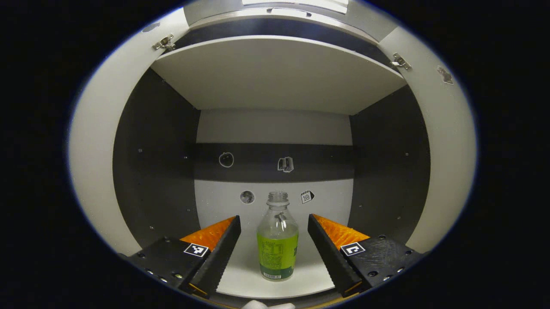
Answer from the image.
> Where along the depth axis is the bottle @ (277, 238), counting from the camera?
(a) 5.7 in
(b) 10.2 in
a
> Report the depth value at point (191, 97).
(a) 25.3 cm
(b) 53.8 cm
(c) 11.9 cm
a
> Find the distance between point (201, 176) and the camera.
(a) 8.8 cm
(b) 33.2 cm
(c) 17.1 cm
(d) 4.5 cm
b
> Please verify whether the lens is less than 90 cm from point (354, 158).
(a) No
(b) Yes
b
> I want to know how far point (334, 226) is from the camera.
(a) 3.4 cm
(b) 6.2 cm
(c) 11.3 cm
c
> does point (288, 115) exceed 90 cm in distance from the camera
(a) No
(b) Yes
a
